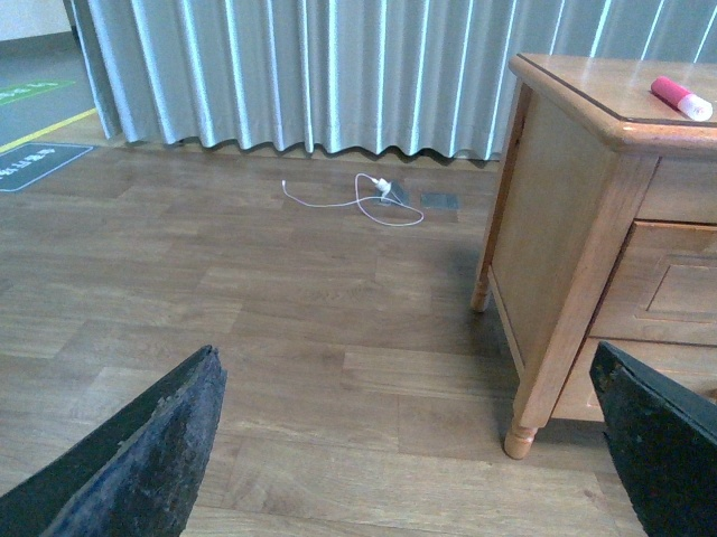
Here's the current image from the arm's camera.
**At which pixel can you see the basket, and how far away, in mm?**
not in the image

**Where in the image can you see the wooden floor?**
(281,337)

